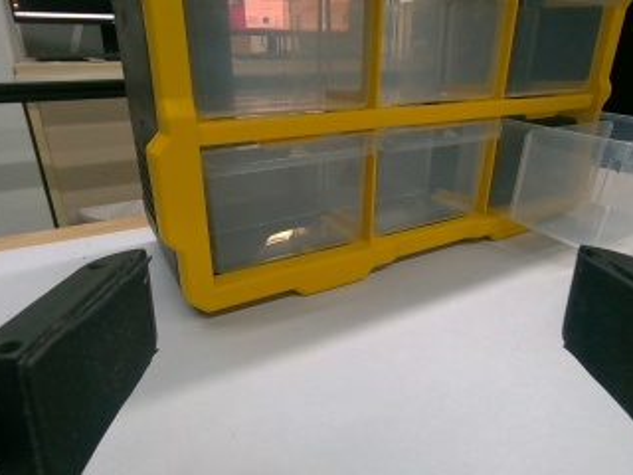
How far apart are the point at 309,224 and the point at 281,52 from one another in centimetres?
11.2

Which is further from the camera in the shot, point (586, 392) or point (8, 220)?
point (8, 220)

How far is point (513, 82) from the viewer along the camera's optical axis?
346 millimetres

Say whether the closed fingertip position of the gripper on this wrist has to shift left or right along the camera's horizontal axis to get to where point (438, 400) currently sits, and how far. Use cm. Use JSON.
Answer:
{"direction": "right", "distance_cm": 5.2}

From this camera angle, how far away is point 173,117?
0.214 m

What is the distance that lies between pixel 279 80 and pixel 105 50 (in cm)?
165.3

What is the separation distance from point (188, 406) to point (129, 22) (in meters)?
0.218

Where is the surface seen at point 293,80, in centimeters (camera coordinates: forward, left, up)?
(25.2, 1.3, 9.3)

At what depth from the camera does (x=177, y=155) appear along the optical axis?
0.724 ft

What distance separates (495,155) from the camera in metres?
0.354

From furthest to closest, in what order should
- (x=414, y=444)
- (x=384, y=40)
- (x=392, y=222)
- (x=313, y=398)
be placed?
(x=392, y=222)
(x=384, y=40)
(x=313, y=398)
(x=414, y=444)

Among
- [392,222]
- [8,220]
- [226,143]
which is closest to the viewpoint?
[226,143]

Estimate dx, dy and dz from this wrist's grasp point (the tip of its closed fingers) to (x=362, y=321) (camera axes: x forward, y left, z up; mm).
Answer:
(160, -21, -46)

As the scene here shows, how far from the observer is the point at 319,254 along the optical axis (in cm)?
30.4

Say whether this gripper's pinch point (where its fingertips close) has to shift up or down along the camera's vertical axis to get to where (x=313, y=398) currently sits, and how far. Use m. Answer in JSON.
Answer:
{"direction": "down", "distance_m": 0.072}

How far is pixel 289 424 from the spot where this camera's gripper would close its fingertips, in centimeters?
11.8

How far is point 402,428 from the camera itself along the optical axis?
197mm

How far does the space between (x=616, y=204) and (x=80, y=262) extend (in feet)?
1.322

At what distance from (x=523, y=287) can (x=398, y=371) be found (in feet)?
0.446

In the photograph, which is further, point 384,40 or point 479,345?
point 384,40

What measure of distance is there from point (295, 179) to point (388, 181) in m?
0.078

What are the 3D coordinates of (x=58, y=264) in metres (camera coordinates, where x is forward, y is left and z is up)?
(0.342, 0.208, -0.021)

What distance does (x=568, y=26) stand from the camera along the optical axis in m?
0.355

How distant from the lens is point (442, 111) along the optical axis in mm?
309

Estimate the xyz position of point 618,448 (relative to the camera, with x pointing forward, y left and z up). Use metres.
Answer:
(0.187, -0.132, -0.092)

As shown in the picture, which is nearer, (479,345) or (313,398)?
(313,398)

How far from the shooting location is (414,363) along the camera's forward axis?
237mm
